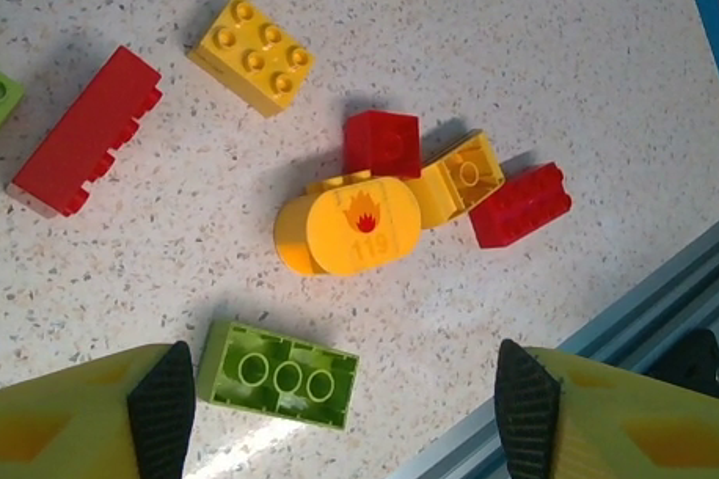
At which pixel can you see a small yellow brick, and how far away, in cm?
Answer: (463, 173), 33.3 centimetres
At which pixel can you see a desk, and how far away, in cm?
Answer: (24, 280), 22.6 centimetres
Where in the image can you see the long red brick?
Answer: (87, 129)
At which pixel can you see a yellow six-stud brick, and how far away, in cm?
Answer: (250, 54), 26.5 centimetres
